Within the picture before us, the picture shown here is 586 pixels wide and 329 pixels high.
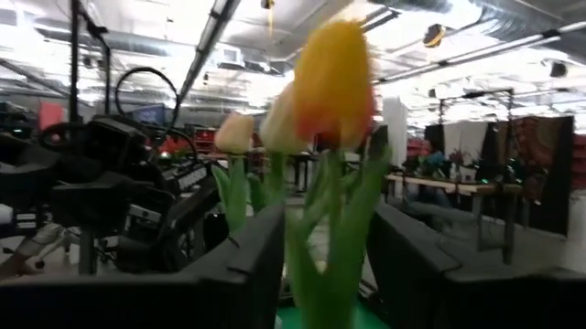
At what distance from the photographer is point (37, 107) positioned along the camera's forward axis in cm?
430.4

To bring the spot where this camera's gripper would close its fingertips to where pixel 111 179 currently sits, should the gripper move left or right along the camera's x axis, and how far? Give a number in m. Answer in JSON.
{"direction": "left", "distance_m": 0.192}

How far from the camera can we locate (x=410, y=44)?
4.33 meters

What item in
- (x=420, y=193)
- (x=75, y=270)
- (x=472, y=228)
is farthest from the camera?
(x=420, y=193)

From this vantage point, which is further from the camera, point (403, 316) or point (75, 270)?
point (75, 270)

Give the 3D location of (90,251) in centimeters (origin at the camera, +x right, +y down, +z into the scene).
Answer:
(-106.9, 47.0, 156.0)

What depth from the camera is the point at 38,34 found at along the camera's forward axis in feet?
13.46

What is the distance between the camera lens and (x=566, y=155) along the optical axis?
3.56 meters

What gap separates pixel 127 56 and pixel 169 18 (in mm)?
1130

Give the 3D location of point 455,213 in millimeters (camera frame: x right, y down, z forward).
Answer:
(1684, 518, 3049)

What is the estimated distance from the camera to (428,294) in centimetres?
6.2

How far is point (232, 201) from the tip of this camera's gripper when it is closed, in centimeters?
20.5

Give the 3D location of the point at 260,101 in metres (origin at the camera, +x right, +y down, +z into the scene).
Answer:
(-0.590, -1.142, 5.538)

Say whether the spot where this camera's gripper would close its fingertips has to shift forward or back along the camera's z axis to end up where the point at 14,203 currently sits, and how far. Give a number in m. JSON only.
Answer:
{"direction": "forward", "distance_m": 0.143}

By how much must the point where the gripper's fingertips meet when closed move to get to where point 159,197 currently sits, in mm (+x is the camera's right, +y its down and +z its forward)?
(-161, 21, 228)

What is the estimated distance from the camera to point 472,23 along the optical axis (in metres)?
3.43

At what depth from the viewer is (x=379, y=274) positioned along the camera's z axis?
3.41 inches

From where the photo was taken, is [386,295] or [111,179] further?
[111,179]

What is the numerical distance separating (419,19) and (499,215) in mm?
2513

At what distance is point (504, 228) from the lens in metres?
3.11

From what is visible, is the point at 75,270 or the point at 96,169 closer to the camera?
the point at 96,169

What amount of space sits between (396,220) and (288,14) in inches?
174.79

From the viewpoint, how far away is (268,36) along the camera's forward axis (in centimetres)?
462.4

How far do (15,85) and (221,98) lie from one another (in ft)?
9.49

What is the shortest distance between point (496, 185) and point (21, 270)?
12.909ft

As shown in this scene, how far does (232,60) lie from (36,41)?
273.3cm

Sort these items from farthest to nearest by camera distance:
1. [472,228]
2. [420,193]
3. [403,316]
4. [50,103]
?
[50,103] → [420,193] → [472,228] → [403,316]
